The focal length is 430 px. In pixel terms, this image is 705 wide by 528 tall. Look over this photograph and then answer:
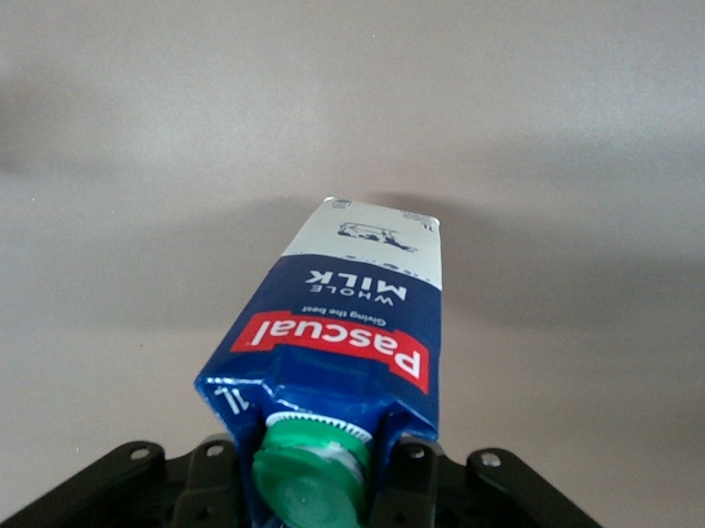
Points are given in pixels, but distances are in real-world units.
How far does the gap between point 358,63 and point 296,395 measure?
0.948ft

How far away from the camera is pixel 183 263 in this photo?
385 mm

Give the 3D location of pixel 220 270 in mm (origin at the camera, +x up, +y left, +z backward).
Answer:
(-6, 118, -384)

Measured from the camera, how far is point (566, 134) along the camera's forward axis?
1.085ft

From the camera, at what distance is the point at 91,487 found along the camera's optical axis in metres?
0.099

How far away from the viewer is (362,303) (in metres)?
0.144

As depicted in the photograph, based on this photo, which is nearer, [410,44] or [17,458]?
[410,44]

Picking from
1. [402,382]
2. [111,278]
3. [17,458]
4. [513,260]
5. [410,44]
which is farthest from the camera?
[17,458]

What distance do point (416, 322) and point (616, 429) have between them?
36.6 centimetres

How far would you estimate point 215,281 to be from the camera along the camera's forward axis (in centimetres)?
38.7

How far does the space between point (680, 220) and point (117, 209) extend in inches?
18.53

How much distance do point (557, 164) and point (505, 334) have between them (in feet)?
0.490

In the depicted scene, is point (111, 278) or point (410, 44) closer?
point (410, 44)

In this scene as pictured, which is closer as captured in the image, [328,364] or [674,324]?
[328,364]

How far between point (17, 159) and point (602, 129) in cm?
48.2

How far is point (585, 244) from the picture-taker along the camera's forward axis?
0.352 metres

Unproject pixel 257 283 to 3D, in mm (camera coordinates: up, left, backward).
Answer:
(-18, 85, -385)

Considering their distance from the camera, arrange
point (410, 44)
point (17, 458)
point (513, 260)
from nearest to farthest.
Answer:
point (410, 44), point (513, 260), point (17, 458)

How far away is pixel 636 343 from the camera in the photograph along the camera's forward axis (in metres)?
0.372

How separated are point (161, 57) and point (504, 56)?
264mm

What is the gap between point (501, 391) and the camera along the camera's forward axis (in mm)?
395

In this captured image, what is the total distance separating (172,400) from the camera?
1.400 ft

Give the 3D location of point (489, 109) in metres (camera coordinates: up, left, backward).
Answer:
(0.119, -0.105, -0.330)
